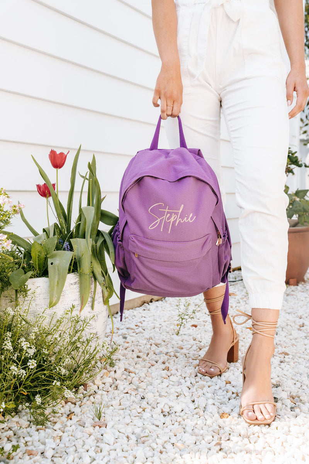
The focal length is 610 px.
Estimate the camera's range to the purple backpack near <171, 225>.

The depth is 1.446 m.

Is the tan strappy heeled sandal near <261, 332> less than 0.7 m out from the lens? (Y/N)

N

